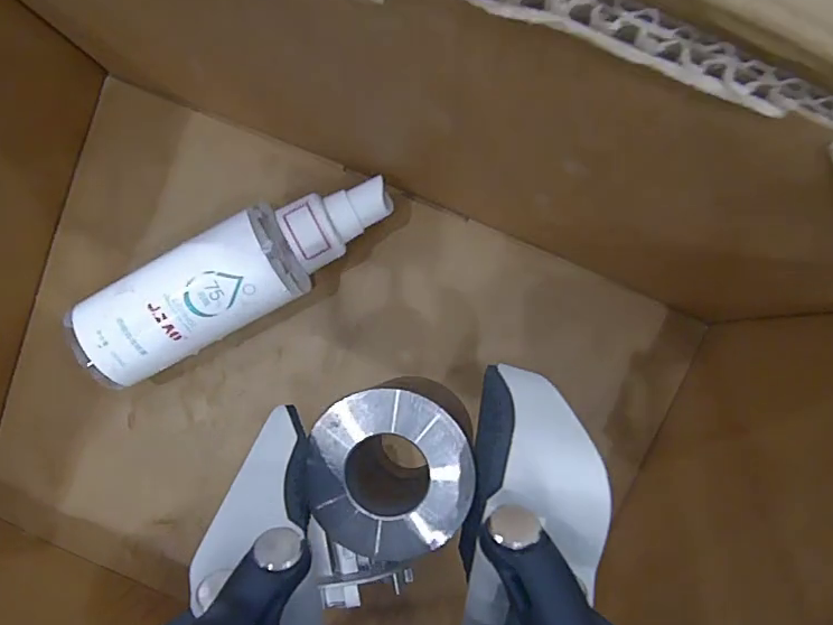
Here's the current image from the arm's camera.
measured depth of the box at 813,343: 6.1in
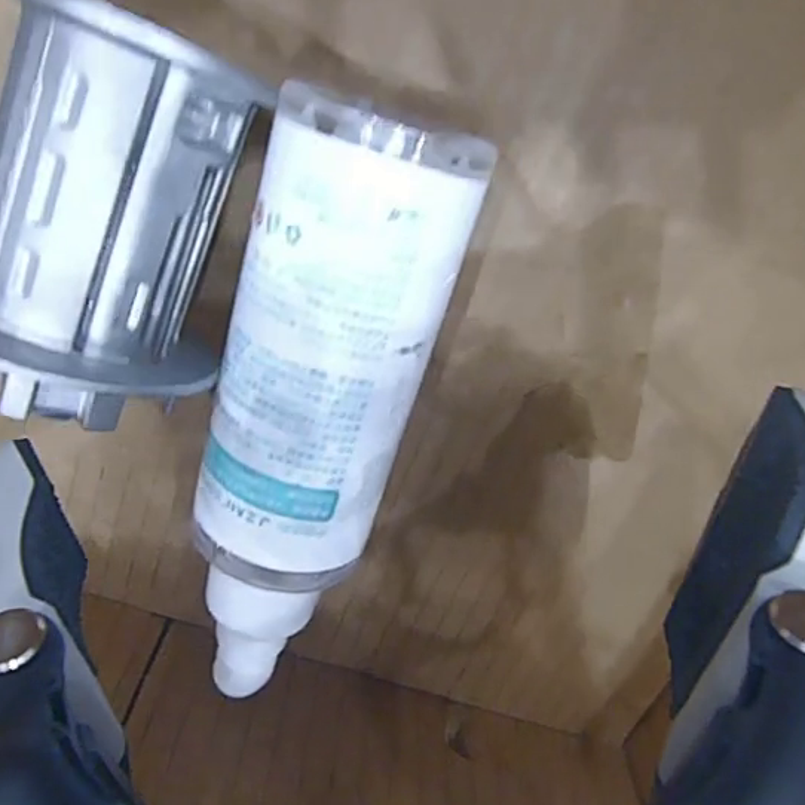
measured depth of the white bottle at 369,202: 4.5in
